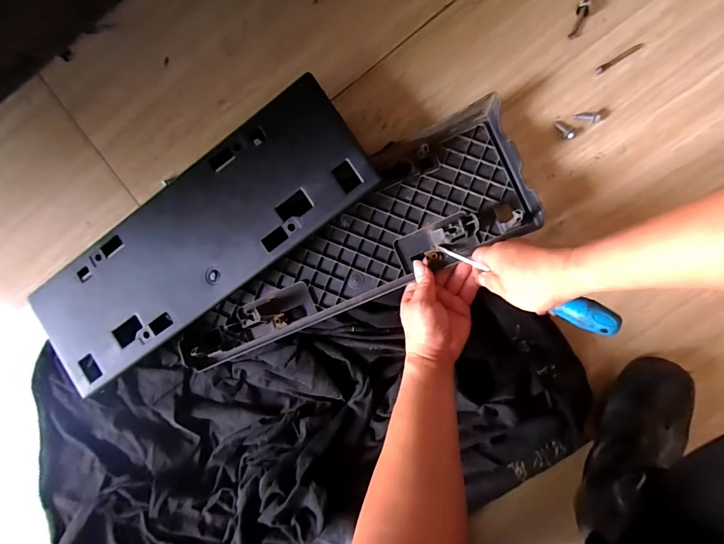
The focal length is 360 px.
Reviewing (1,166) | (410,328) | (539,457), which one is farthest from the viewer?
(1,166)

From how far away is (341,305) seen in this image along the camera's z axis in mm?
451

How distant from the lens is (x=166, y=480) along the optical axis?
473 mm

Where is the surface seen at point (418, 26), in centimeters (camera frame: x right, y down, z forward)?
(7.0, -30.3, 45.1)

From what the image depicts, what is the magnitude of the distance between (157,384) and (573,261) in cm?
51.7

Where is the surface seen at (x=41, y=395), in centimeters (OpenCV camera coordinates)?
(-42.5, 16.5, 49.2)

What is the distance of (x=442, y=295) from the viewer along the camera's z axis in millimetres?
440

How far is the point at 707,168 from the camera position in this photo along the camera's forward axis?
0.434 m

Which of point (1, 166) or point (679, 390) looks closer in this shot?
point (679, 390)

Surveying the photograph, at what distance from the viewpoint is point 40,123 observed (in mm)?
522

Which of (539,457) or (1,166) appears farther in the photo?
(1,166)

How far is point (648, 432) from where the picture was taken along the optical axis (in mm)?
417

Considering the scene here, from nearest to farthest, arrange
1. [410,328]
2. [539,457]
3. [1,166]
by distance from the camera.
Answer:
[410,328], [539,457], [1,166]

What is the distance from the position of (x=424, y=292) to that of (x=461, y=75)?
0.904 feet

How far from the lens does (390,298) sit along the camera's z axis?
0.458 metres

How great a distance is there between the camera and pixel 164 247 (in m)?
0.442

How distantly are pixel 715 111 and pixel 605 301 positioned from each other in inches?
10.06

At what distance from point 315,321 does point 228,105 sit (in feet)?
0.986

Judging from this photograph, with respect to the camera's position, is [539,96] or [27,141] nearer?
[539,96]

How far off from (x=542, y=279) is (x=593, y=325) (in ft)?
0.245

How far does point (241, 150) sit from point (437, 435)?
14.61 inches

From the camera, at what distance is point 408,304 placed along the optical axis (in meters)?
0.424

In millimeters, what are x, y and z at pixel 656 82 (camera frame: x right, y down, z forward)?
(356, -228, 432)
